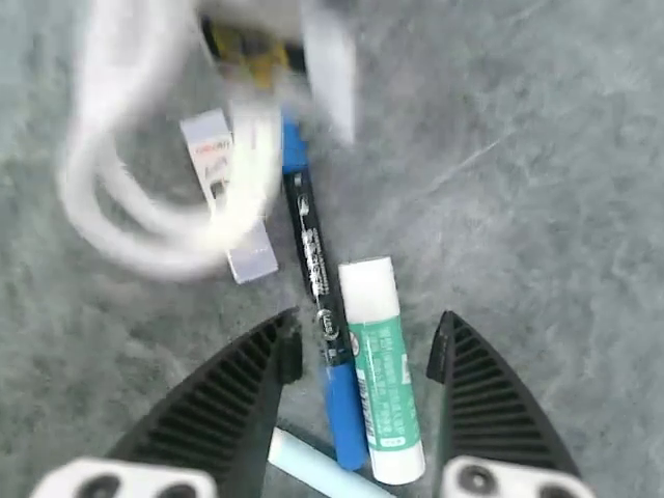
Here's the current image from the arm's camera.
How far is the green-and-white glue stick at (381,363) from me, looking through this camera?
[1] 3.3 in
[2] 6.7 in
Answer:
2
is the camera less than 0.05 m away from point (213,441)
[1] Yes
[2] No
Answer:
2
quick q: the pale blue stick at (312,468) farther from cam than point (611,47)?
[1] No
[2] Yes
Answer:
1
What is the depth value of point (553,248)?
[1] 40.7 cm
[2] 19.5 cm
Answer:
2
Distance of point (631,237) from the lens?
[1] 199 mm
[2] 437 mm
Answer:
1
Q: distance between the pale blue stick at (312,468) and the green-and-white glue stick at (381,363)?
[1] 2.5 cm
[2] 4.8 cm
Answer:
2
